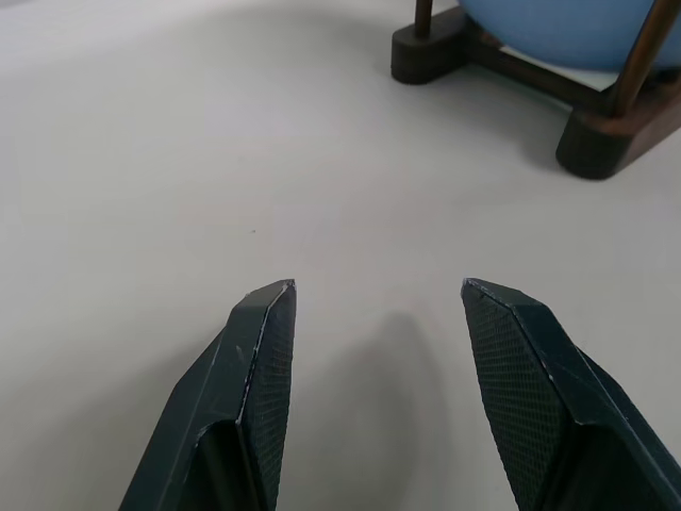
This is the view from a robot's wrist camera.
Which one is less deep in the scene, the surface at x=383, y=83 or the surface at x=574, y=388?
The surface at x=574, y=388.
Which one is less deep in the scene, the surface at x=493, y=160 or the surface at x=260, y=296?
The surface at x=260, y=296.
Which one is less deep in the scene, the surface at x=540, y=410 or the surface at x=494, y=383?
The surface at x=540, y=410.
Please report the distance between the lens and the surface at x=484, y=373. I need it in inches. Round it.
4 in.
